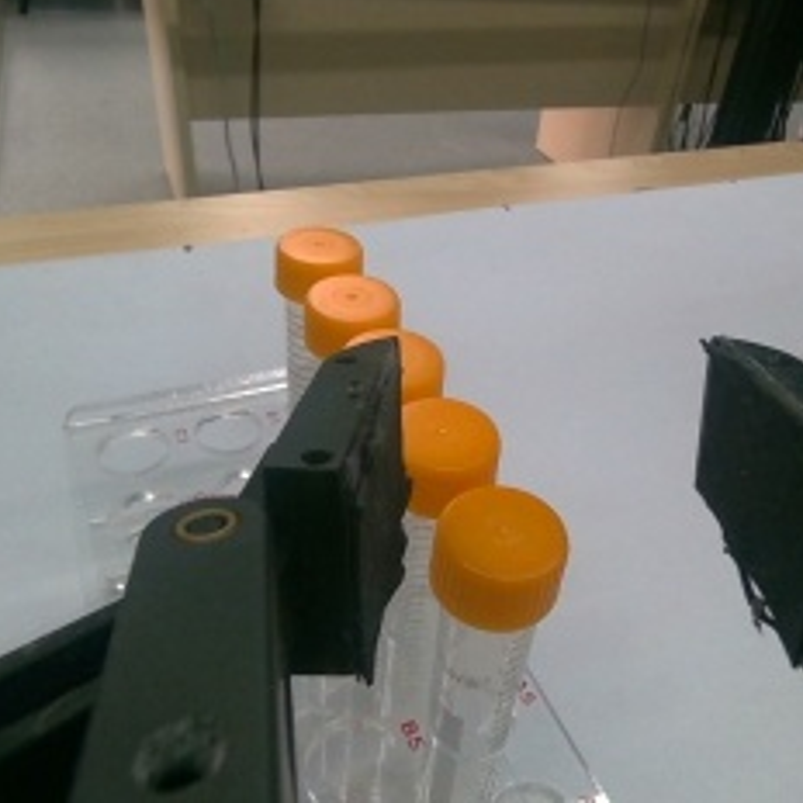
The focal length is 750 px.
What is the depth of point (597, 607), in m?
0.252
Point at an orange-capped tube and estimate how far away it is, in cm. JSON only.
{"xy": [351, 302], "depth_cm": 16.0}
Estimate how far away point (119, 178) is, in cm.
200.2
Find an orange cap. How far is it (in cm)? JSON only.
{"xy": [500, 548], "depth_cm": 11.2}
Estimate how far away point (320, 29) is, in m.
1.444
